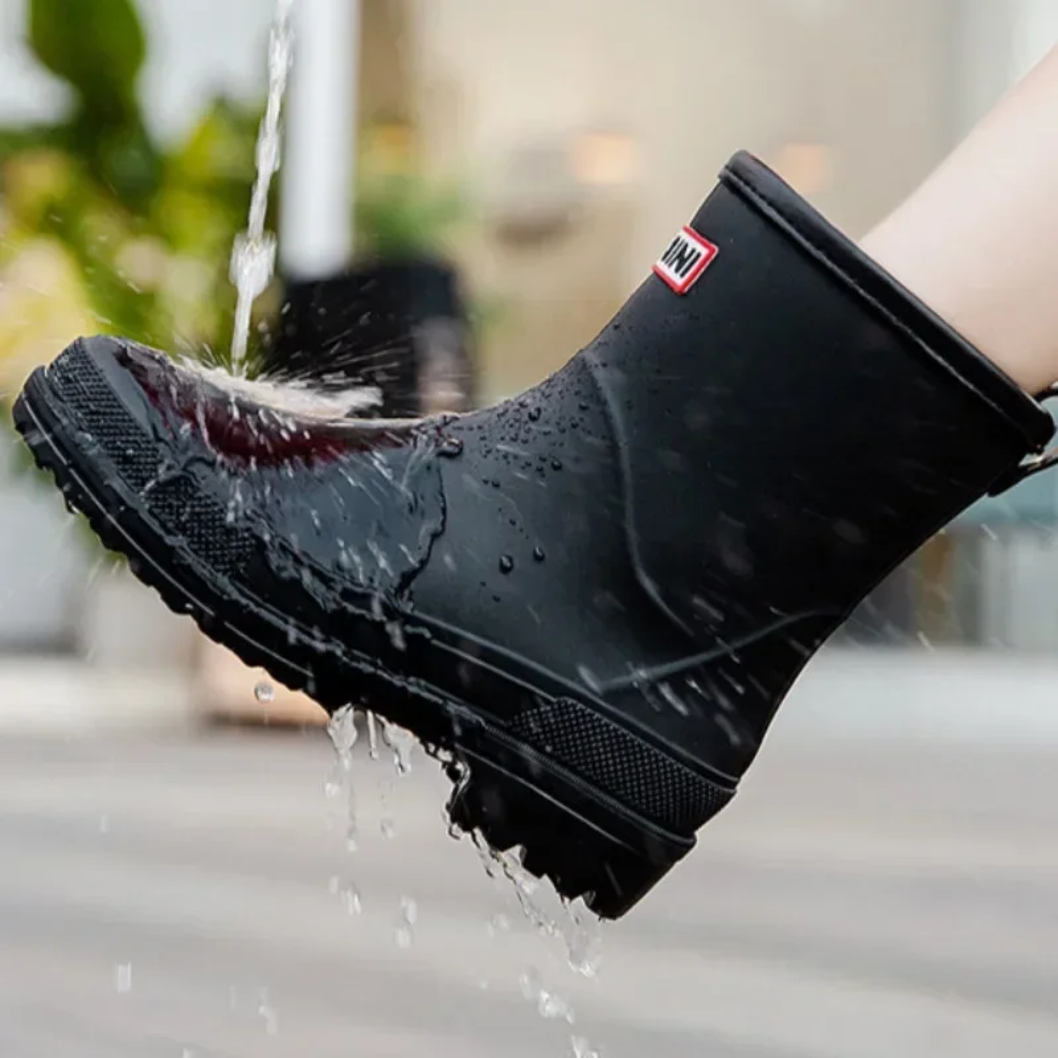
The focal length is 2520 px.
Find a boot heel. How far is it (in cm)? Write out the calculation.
Location: (560, 827)
Opposite edges: (456, 758), (657, 880)
Apparent size = √((657 − 456)² + (880 − 758)²) = 235 px
Real size ≈ 8.2 cm
Depth = focal length × real size ÷ apparent size = 2520 × 8.2 ÷ 235 = 87.9 cm
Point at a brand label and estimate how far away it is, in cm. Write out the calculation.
Location: (685, 259)
Opposite edges: (668, 284), (702, 238)
Apparent size = √((702 − 668)² + (284 − 238)²) = 57 px
Real size ≈ 2.0 cm
Depth = focal length × real size ÷ apparent size = 2520 × 2.0 ÷ 57 = 88.4 cm
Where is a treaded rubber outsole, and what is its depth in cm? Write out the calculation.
Location: (458, 735)
Opposite edges: (13, 418), (648, 889)
Apparent size = √((648 − 13)² + (889 − 418)²) = 791 px
Real size ≈ 27.5 cm
Depth = focal length × real size ÷ apparent size = 2520 × 27.5 ÷ 791 = 87.6 cm
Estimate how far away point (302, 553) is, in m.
0.891
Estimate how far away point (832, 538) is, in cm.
87.2
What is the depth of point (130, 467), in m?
0.887
